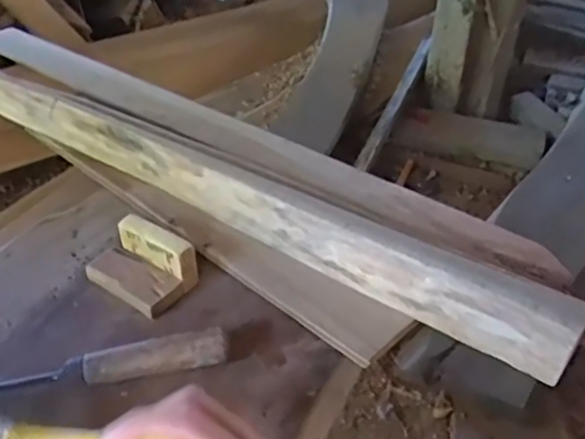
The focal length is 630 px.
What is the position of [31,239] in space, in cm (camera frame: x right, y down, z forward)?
(-25.5, 1.9, 62.1)

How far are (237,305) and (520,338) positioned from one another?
233 mm

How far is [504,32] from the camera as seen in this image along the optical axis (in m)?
2.096

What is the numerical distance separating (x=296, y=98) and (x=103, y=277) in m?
1.562

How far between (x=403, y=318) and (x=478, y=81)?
1855 millimetres

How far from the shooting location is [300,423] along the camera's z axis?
0.484 m

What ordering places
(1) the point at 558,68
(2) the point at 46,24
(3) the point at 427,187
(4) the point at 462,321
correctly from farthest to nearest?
1. (1) the point at 558,68
2. (2) the point at 46,24
3. (3) the point at 427,187
4. (4) the point at 462,321

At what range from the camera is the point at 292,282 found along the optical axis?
1.797 ft

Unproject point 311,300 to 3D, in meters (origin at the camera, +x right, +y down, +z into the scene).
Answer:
(0.016, 0.068, 0.530)

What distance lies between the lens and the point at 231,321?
0.540m

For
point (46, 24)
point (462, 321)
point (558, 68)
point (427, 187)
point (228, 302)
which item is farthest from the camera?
point (558, 68)

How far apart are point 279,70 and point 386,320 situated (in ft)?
6.014

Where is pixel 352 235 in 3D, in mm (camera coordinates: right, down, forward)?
(50, 14, 533)

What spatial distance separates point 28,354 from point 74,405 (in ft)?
0.205

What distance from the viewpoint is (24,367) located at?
1.625 feet

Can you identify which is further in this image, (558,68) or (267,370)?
(558,68)

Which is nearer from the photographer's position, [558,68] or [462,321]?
[462,321]

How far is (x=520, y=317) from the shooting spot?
0.469 meters

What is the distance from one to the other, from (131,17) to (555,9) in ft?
5.707

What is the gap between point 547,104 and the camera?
81.32 inches

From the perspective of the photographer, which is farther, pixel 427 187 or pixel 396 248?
pixel 427 187

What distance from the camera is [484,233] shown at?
0.584 metres

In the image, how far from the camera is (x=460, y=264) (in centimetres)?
50.0
